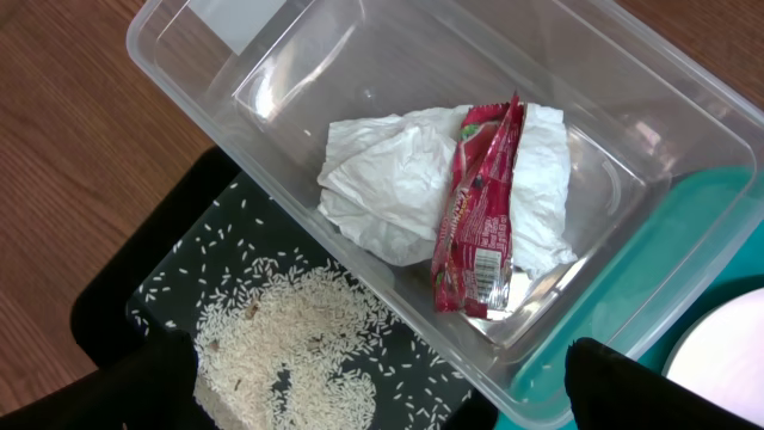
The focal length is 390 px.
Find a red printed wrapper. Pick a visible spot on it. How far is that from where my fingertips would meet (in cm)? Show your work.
Where the fingertips would meet: at (379, 353), depth ≈ 9.5 cm
Red printed wrapper: at (470, 272), depth ≈ 23.7 cm
Forward = object depth - fingertip depth = 23.7 - 9.5 = 14.2 cm
Right of the fingertips ≈ 5.4 cm
Down from the fingertips ≈ 0.1 cm
Distance = √(forward² + right² + down²) = √(14.2² + 5.4² + 0.1²) = 15.2 cm
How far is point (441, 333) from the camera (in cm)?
19.3
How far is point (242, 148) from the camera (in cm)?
21.6
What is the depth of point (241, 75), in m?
0.310
